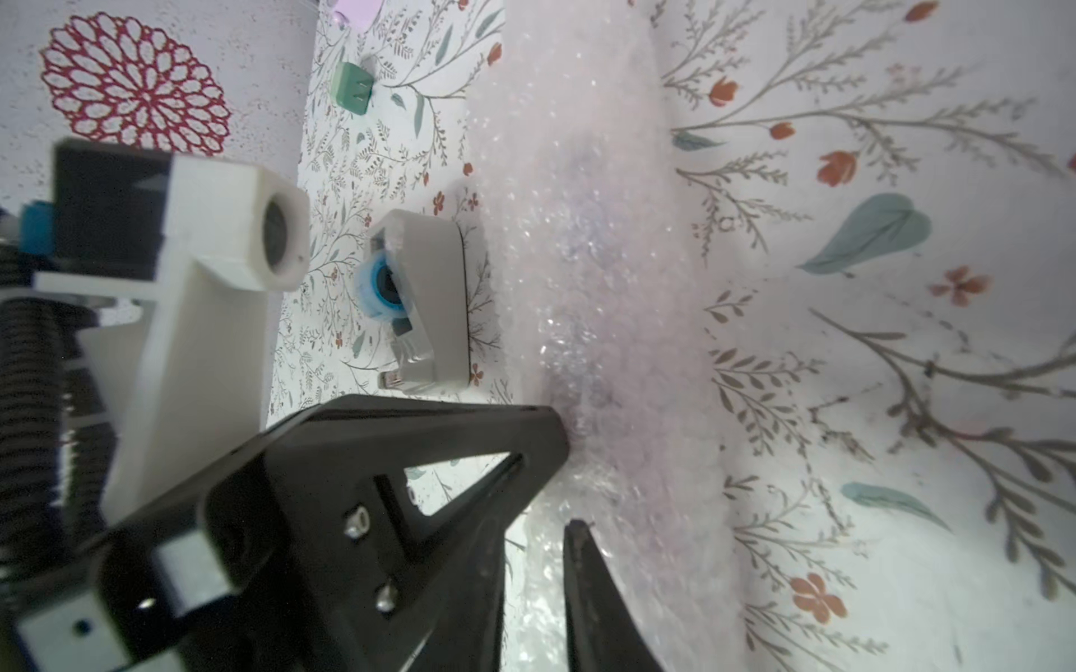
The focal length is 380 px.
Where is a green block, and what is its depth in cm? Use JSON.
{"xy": [353, 82], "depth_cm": 39.3}
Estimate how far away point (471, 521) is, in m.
0.12
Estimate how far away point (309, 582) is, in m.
0.09
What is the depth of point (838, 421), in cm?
12.6
